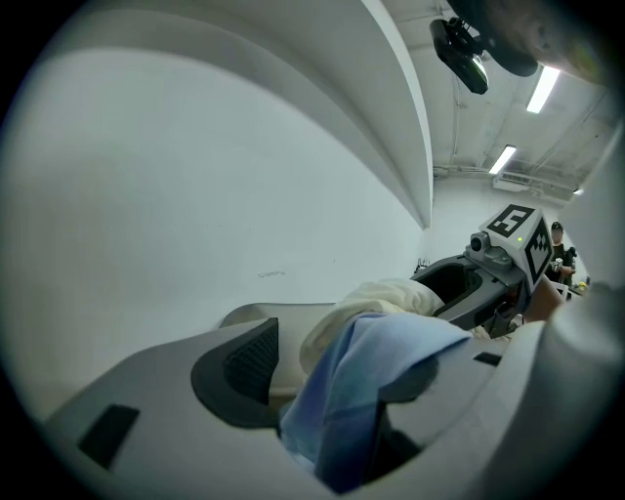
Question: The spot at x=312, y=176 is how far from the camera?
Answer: Around 25.6 centimeters.

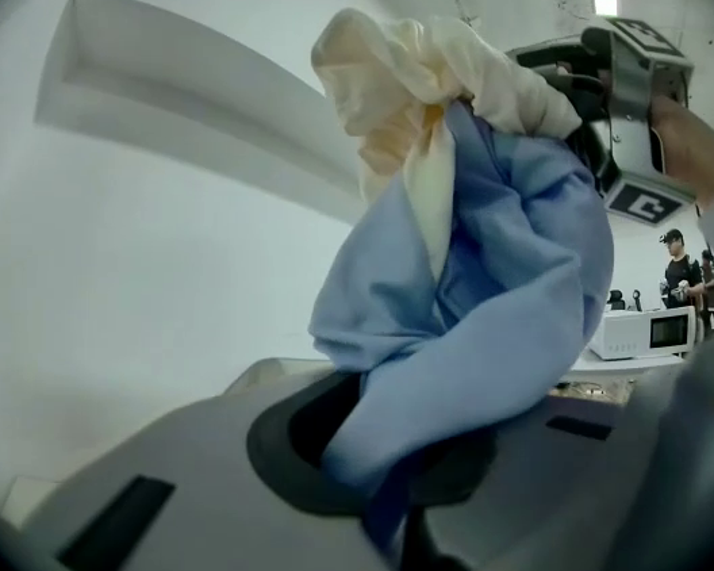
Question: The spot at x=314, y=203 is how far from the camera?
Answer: Around 45.9 centimeters.

